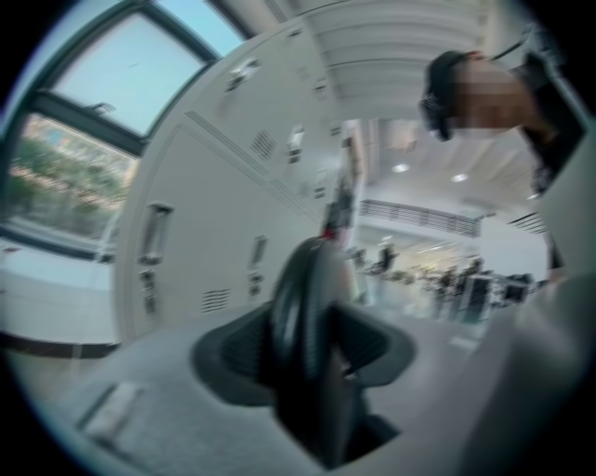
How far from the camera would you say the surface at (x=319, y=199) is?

784 mm

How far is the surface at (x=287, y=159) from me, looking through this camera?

457 mm

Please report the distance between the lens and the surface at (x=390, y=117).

1324 mm

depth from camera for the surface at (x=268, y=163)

386 mm

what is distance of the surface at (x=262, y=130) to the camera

329 mm

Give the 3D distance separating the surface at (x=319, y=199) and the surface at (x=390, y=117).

1762 mm

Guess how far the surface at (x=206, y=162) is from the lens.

231 mm

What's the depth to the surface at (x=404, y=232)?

5917 mm

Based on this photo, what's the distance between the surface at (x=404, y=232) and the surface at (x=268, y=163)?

7535 mm

